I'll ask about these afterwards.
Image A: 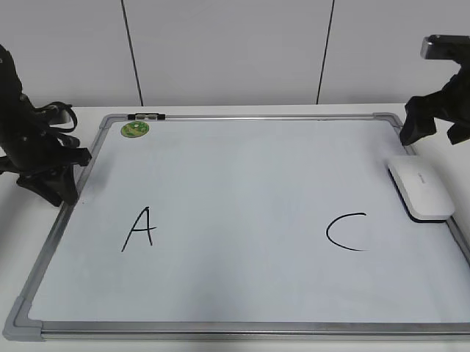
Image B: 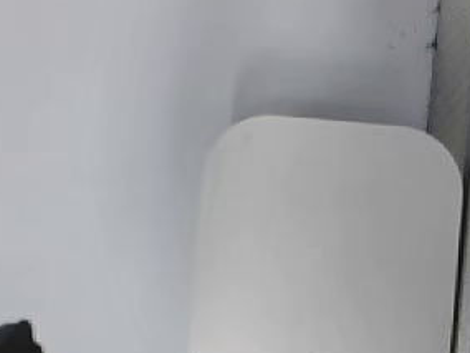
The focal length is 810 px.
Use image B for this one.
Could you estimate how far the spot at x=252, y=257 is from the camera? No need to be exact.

209 mm

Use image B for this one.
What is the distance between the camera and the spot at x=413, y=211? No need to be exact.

203 mm

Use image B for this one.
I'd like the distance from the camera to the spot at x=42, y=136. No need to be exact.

230 mm

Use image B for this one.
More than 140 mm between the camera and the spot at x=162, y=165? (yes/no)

Yes

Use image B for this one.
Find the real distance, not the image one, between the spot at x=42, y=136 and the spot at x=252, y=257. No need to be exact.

69 mm

